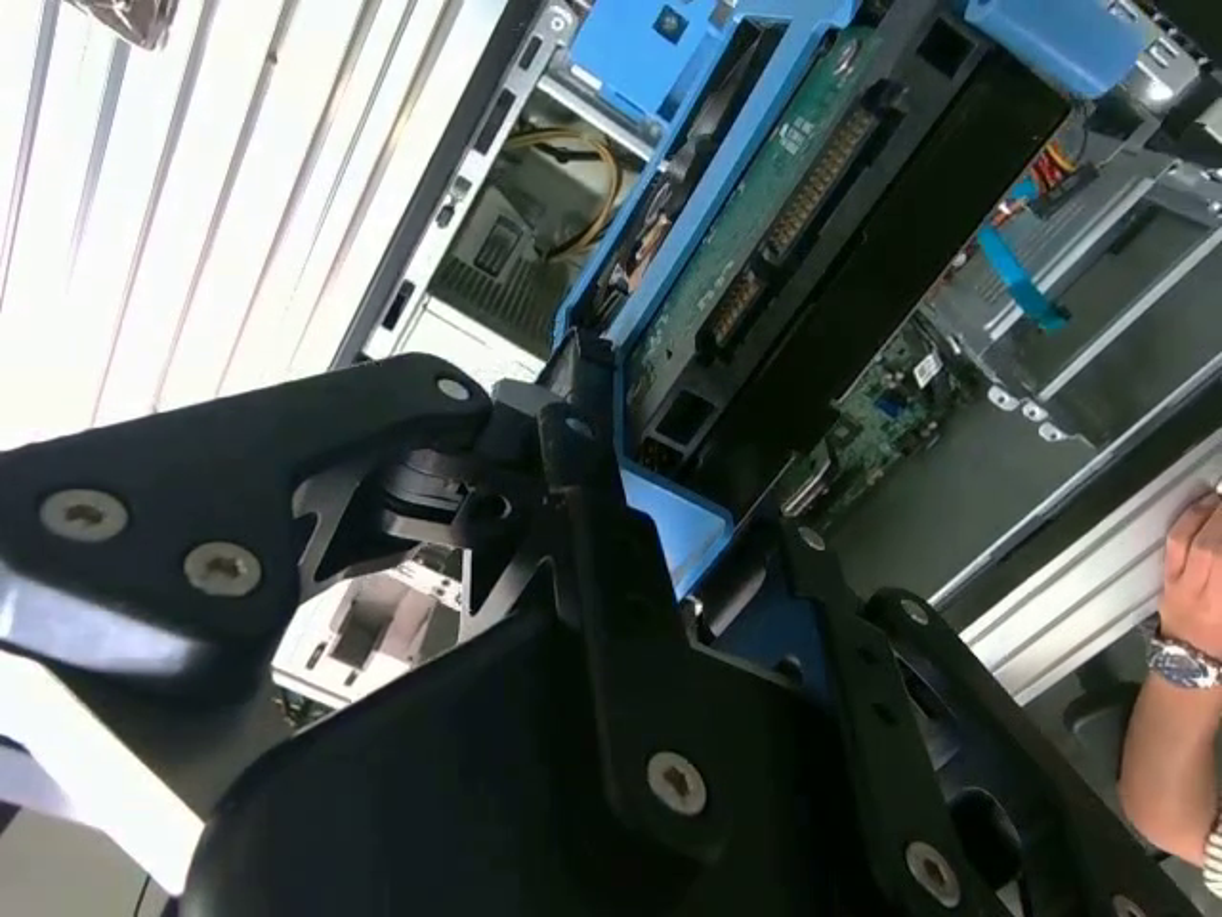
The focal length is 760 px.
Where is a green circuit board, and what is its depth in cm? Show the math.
Position in the image: (783, 180)
Edges: (685, 340), (877, 39)
Size in pixels = √((877 − 685)² + (340 − 39)²) = 357 px
Real size ≈ 5.2 cm
Distance from the camera = focal length × real size / size in pixels = 760 × 5.2 / 357 = 11.1 cm
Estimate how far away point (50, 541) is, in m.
0.06
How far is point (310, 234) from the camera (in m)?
0.50
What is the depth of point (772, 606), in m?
0.11
